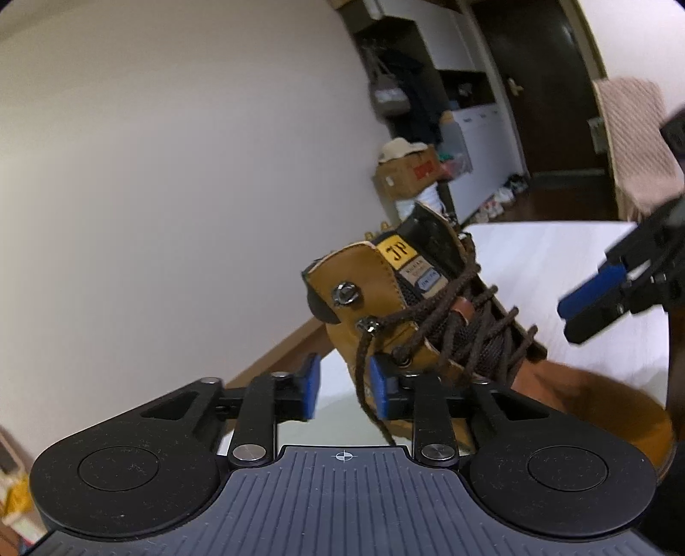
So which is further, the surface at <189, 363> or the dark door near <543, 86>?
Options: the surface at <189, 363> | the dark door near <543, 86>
the dark door near <543, 86>

